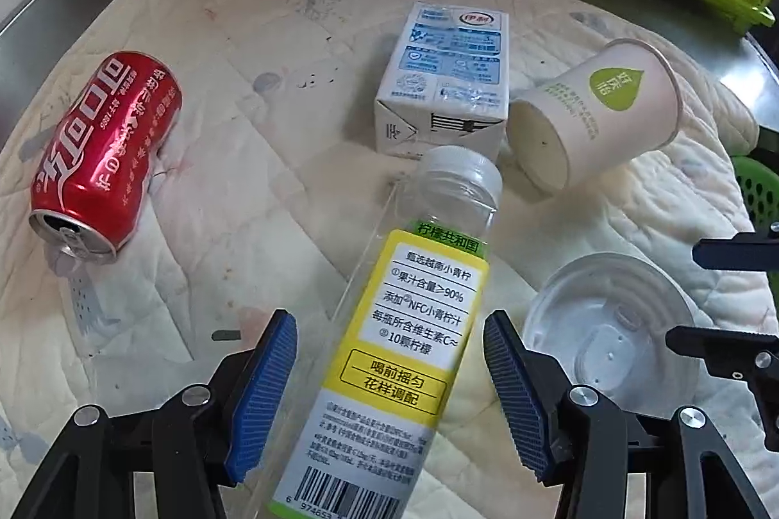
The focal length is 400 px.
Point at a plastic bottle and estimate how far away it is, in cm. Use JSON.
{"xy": [342, 461], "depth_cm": 9.3}
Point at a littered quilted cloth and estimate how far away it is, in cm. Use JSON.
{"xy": [267, 193], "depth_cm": 20.4}
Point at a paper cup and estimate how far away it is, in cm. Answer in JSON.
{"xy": [617, 106], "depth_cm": 16.1}
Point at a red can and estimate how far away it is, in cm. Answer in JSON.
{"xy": [90, 184], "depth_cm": 14.2}
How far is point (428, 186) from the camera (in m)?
0.15
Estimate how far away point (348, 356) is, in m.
0.11
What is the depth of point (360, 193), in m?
0.20
